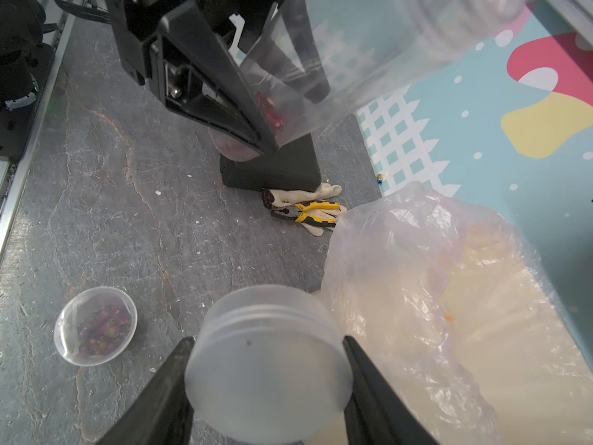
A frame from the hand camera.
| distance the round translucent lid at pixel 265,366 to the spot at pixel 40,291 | 33 centimeters |
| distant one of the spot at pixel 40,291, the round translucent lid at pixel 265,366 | the spot at pixel 40,291 |
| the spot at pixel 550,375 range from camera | 29 centimeters |
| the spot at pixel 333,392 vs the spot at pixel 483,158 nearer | the spot at pixel 333,392 |
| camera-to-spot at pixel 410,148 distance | 70 centimeters |
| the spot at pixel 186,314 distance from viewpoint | 33 centimeters |
